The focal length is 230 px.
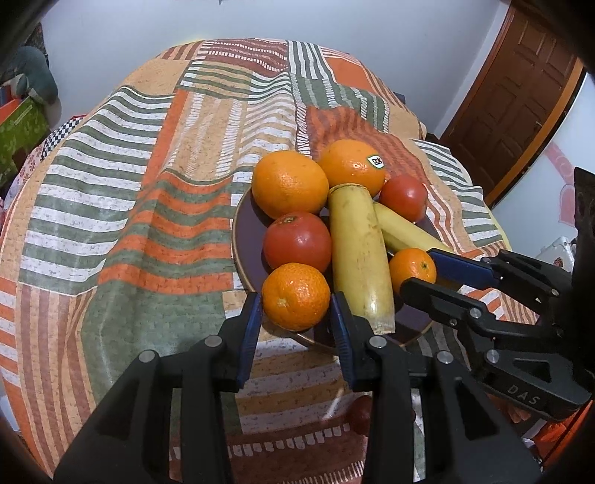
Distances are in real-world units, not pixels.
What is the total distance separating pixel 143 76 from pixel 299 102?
26.8cm

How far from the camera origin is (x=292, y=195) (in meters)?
0.16

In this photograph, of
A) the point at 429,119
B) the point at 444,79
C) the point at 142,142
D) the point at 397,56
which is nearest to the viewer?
the point at 142,142

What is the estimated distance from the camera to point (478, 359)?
0.06 m

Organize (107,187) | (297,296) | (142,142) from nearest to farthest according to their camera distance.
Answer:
(297,296), (107,187), (142,142)

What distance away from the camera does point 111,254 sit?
13.0 cm

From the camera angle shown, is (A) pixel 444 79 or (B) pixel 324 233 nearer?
(B) pixel 324 233

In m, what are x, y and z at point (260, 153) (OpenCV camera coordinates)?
(-0.039, -0.088, 0.217)

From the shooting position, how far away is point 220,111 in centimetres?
27.3

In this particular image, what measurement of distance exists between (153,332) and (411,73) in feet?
6.19

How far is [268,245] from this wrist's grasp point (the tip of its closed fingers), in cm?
3.8

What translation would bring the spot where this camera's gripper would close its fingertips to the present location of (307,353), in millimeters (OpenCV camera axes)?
(6, 37, 3)

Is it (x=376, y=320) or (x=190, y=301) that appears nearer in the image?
(x=376, y=320)

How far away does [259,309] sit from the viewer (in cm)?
10.7

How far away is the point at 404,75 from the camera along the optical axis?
118.8 cm

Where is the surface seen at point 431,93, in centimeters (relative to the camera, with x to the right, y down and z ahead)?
(110.0, -121.5, 135.8)

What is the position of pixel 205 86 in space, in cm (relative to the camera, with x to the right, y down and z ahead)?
(-14.7, -24.4, 28.1)

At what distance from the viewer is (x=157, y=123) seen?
22.6 centimetres

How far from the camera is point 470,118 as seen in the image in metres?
1.36

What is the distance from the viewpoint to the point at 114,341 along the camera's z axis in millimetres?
96

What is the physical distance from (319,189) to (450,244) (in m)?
0.17

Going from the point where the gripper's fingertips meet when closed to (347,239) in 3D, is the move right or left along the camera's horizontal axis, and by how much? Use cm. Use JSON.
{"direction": "right", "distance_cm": 3.0}

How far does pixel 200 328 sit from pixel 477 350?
0.16 metres

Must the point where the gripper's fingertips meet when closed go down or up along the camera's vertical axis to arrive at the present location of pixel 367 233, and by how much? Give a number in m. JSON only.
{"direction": "up", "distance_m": 0.039}

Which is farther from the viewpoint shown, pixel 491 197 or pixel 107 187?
pixel 491 197

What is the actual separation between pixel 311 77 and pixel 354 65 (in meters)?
0.21

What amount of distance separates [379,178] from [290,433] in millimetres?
208
